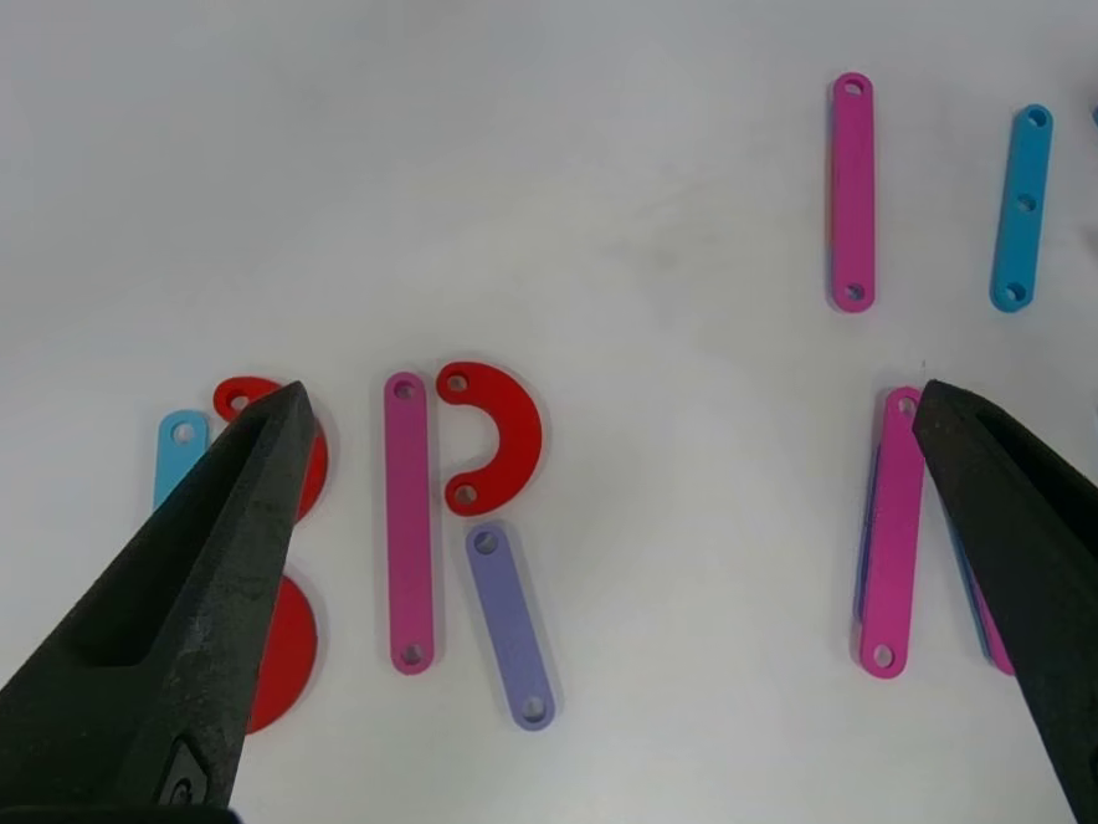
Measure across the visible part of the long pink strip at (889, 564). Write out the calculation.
Real size ≈ 13.0 cm
Opposite edges: (880, 676), (905, 388)
Apparent size = √((905 − 880)² + (676 − 388)²) = 289 px
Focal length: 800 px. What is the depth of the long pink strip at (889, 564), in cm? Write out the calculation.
Depth = focal length × real size / apparent size = 800 × 13.0 / 289 = 36.0 cm
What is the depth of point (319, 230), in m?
0.380
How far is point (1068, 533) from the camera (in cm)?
9.2
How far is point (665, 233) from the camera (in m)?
0.392
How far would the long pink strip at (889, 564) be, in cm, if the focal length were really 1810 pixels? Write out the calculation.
Depth = focal length × real size / apparent size = 1810 × 13.0 / 289 = 81.4 cm
